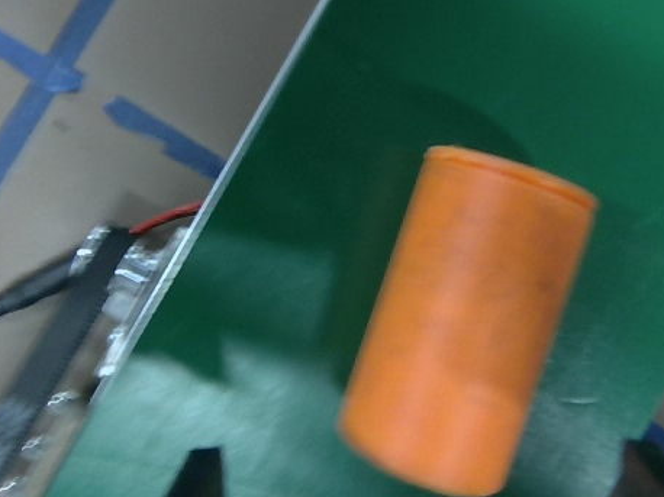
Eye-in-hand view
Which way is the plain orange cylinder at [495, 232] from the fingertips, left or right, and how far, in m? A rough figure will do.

Right: 0.02 metres.

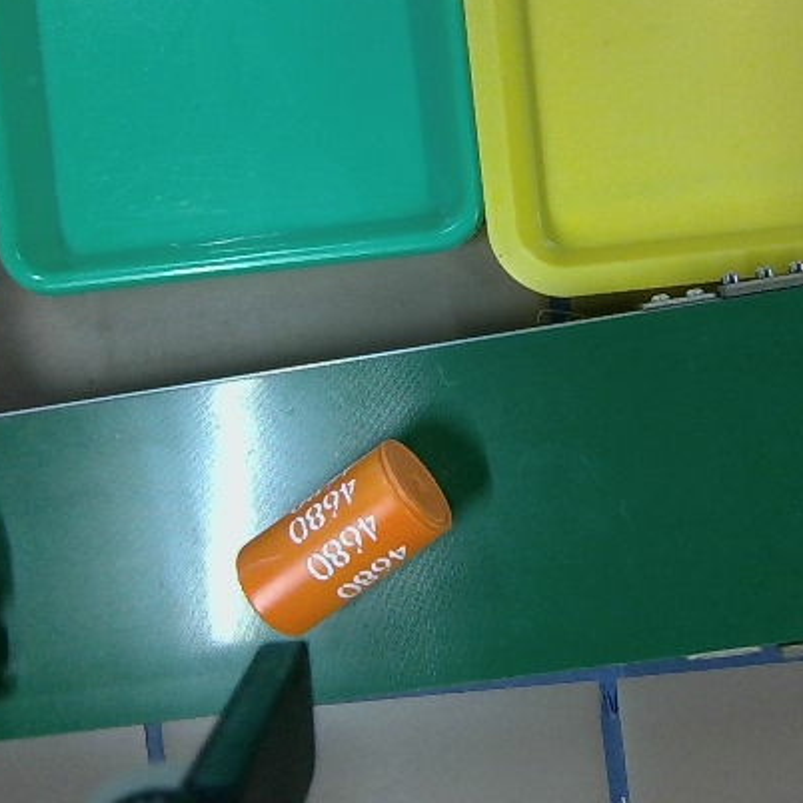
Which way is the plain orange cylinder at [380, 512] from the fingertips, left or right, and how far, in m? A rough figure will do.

Left: 0.07 metres.

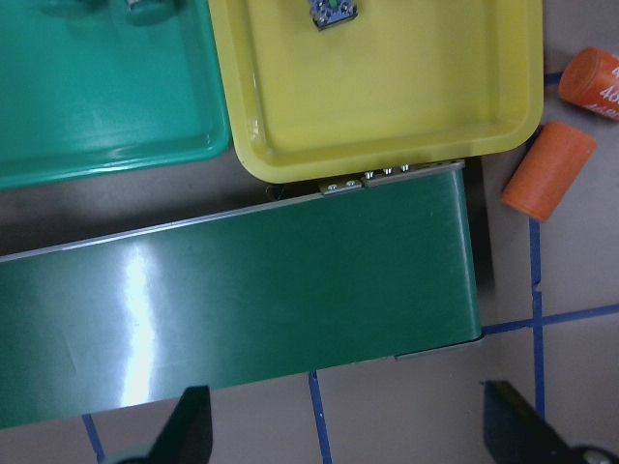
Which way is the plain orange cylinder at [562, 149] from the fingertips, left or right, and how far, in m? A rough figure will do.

Right: 0.21 metres.

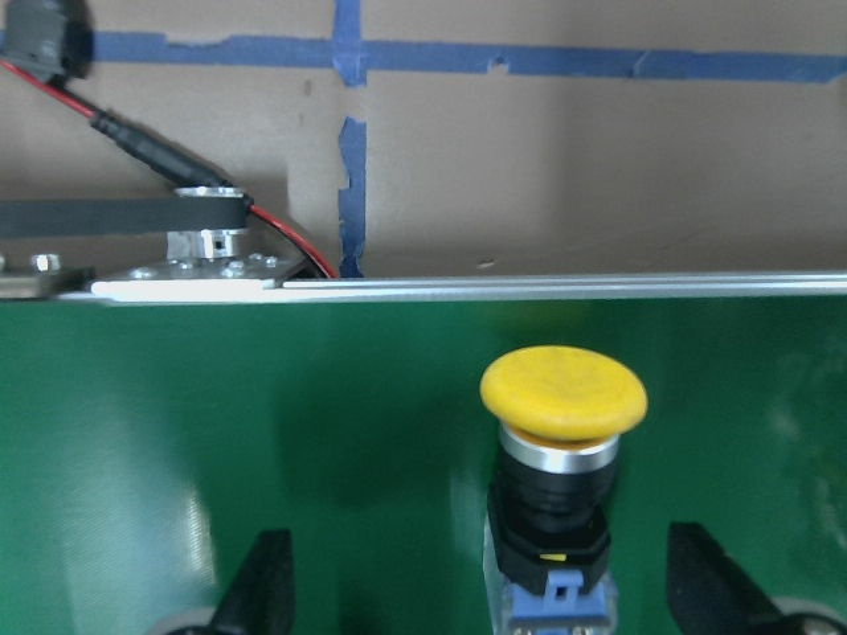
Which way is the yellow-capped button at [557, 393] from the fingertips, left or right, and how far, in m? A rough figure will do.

Right: 0.02 metres.

